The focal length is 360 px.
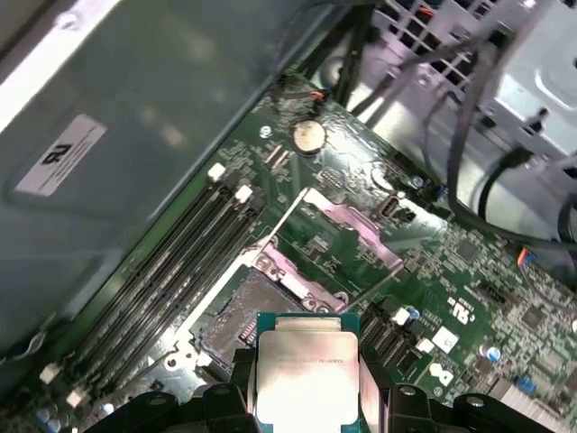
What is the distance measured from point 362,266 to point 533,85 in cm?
12.6

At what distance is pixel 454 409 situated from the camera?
10.5cm

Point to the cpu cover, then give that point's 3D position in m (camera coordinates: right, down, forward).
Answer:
(356, 230), at (0.044, 0.006, 0.223)

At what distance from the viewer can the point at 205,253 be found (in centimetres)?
21.8

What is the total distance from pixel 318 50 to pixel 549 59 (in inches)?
5.56

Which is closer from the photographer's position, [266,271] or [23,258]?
[23,258]

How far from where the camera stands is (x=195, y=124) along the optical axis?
0.588 feet

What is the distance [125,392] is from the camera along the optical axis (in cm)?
21.3

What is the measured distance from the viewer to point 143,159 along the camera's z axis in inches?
6.25

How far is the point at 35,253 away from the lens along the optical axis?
0.453ft

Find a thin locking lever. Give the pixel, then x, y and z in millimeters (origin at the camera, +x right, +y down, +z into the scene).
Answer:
[292,207], at (4, -8, 222)

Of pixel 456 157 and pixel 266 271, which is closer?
pixel 456 157

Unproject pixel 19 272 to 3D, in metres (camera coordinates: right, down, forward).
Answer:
(-0.104, 0.020, 0.138)

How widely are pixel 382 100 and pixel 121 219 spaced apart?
18.3cm

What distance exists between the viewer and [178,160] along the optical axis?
0.630ft

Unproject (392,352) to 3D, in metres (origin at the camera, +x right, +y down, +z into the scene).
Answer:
(0.064, 0.079, 0.213)

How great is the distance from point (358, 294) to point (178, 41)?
0.17m

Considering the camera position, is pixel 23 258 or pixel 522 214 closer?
pixel 23 258

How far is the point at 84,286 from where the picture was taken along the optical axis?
8.02 inches
